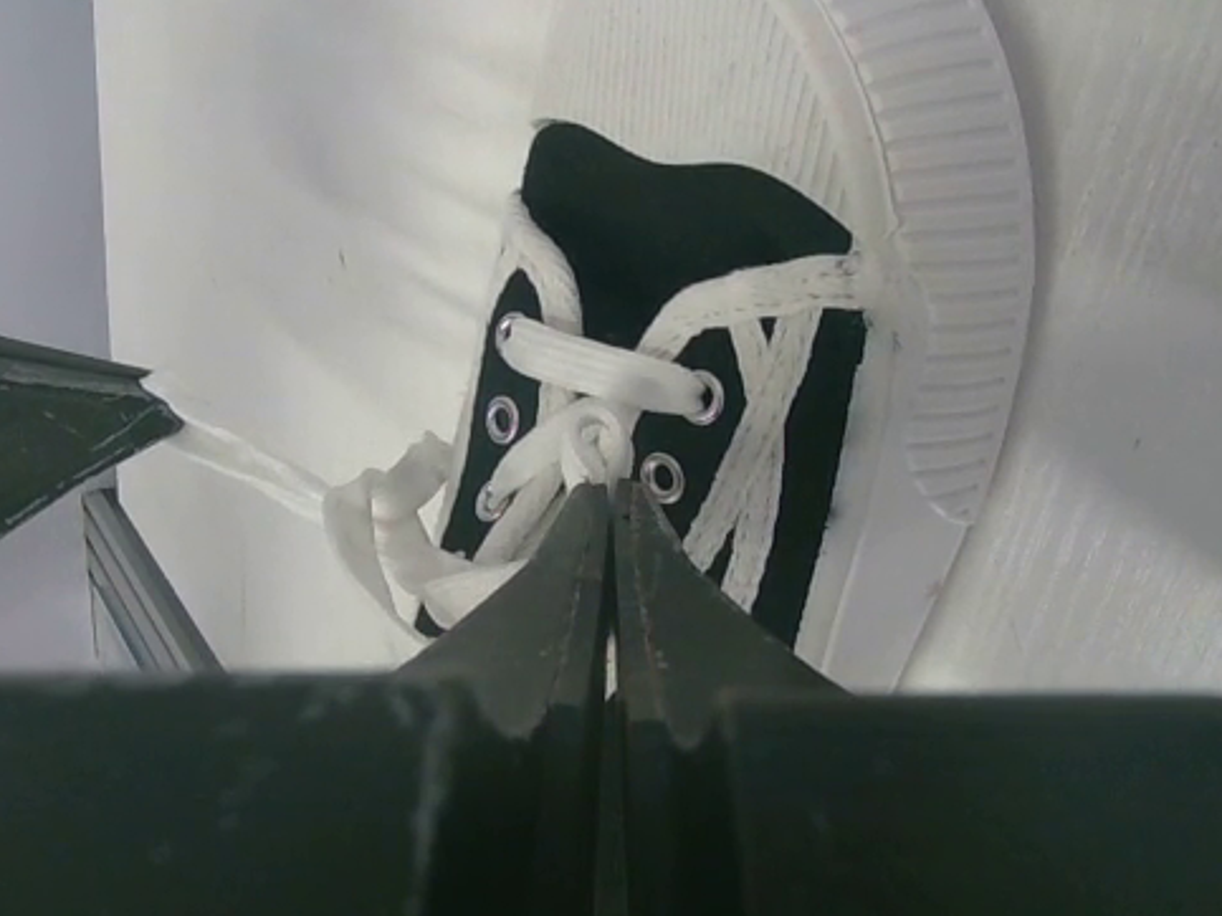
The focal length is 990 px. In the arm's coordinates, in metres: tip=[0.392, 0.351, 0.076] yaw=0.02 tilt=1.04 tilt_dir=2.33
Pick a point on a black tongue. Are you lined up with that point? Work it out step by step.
Black tongue: at (638, 226)
Spot straight below the gripper: (686, 486)
Gap right in the image: about -0.015 m
Gap up in the image: about 0.041 m
Image right, in the arm's axes = (cos(yaw), sin(yaw)) = (cos(0.02), sin(0.02)) = (1.000, 0.020)
Image up, in the arm's axes = (-sin(yaw), cos(yaw)) = (-0.020, 1.000)
Move = gap right * image right + gap up * image up = -0.015 * (1.000, 0.020) + 0.041 * (-0.020, 1.000) = (-0.016, 0.041) m
Goal = tip + move = (0.392, 0.351) + (-0.016, 0.041) = (0.376, 0.392) m
Length of the move = sqrt((-0.016)^2 + 0.041^2) = 0.044 m
Lined up (within 0.02 m)? 0.044 >= 0.02, so no
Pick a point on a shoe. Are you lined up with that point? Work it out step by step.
Shoe: at (762, 277)
Spot straight below the gripper: (686, 486)
Gap right in the image: about 0.014 m
Gap up in the image: about 0.035 m
Image right, in the arm's axes = (cos(yaw), sin(yaw)) = (cos(0.02), sin(0.02)) = (1.000, 0.020)
Image up, in the arm's axes = (-sin(yaw), cos(yaw)) = (-0.020, 1.000)
Move = gap right * image right + gap up * image up = 0.014 * (1.000, 0.020) + 0.035 * (-0.020, 1.000) = (0.013, 0.035) m
Goal = tip + move = (0.392, 0.351) + (0.013, 0.035) = (0.405, 0.386) m
Length of the move = sqrt(0.013^2 + 0.035^2) = 0.037 m
Lined up (within 0.02 m)? 0.037 >= 0.02, so no
